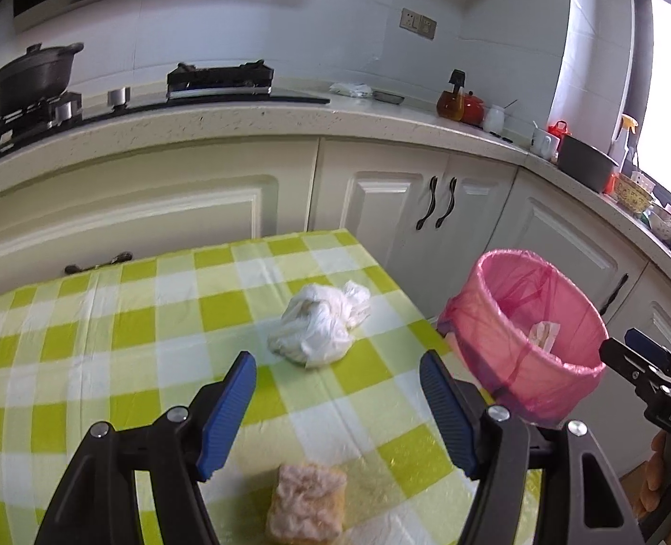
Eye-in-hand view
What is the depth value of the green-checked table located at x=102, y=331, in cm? ~25.5 cm
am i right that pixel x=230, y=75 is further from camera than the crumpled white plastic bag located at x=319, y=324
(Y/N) Y
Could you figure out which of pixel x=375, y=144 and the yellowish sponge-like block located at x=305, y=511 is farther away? Pixel x=375, y=144
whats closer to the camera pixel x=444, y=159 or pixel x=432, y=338 Pixel x=432, y=338
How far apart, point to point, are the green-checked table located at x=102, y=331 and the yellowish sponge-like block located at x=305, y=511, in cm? ~28.6 cm
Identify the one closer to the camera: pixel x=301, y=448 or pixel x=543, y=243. Pixel x=301, y=448
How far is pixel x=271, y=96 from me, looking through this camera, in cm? ~38.2 cm
